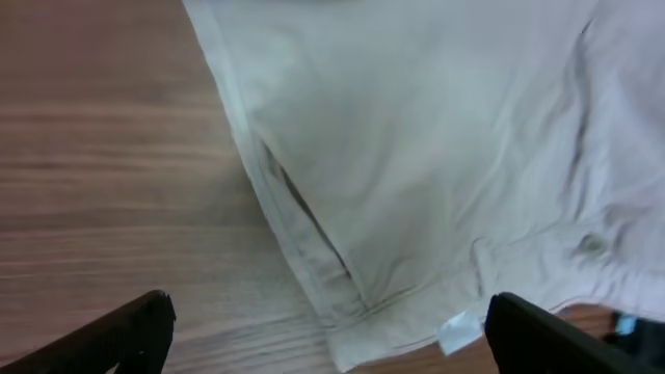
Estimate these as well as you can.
- Where is the pocket slit vertically in the frame compared to the white tag, up or down?
- up
- Considering only width, is the white tag narrow enough to pass between fingers opened to 50 mm?
- yes
- To bring the pocket slit to the white tag, is the motion to the right or to the left in the image?
- right
